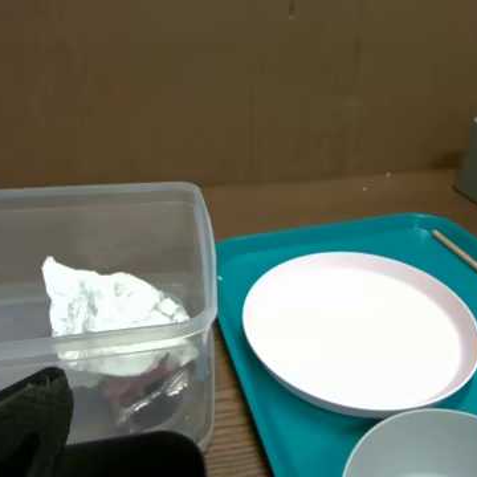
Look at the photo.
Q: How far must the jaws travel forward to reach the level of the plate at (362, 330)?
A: about 21.8 cm
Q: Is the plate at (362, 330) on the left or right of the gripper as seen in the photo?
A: right
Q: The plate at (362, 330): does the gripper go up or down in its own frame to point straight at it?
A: down
